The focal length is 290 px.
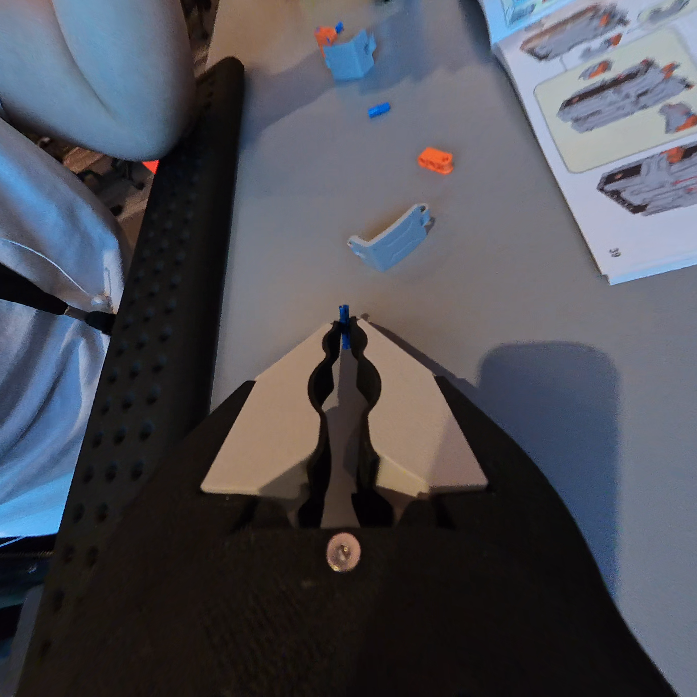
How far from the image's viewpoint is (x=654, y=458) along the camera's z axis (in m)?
0.100

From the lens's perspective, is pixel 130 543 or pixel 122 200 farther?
pixel 122 200

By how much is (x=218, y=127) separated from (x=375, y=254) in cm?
24.6

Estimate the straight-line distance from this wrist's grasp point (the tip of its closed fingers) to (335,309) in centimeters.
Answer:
2.6

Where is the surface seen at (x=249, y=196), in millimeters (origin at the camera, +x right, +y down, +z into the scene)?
(-85, -132, 253)

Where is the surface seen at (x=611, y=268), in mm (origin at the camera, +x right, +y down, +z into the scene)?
(110, -33, 123)

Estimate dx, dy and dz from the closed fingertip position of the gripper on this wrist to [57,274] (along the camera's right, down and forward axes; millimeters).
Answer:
(-258, -53, 108)

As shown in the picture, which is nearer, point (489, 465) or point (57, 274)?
point (489, 465)

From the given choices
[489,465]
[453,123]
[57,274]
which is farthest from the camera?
[57,274]

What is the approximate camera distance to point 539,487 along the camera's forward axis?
2.52 inches

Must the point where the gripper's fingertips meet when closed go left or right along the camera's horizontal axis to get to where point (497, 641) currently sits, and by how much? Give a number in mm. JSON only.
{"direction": "right", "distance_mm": 22}

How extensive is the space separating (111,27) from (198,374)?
25.3 centimetres

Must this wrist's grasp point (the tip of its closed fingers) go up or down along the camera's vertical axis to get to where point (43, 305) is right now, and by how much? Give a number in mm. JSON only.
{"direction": "up", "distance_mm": 22}

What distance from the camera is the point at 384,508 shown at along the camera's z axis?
0.422 ft

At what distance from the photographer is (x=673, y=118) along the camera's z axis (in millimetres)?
132

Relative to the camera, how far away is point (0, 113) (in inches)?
9.93

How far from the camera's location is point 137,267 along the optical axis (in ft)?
0.817

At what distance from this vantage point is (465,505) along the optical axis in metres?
0.061

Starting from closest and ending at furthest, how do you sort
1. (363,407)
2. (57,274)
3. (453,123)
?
(363,407), (453,123), (57,274)

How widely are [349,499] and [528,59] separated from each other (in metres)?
0.260

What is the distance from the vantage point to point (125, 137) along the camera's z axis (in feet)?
0.883

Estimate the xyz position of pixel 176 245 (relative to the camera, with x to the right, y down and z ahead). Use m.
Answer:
(-0.137, -0.083, 0.234)

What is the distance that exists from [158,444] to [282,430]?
0.442 ft

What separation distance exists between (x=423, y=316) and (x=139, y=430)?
0.183m

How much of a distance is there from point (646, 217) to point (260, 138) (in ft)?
0.983

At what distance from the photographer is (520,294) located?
5.34 inches

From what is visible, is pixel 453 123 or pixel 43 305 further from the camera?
pixel 43 305
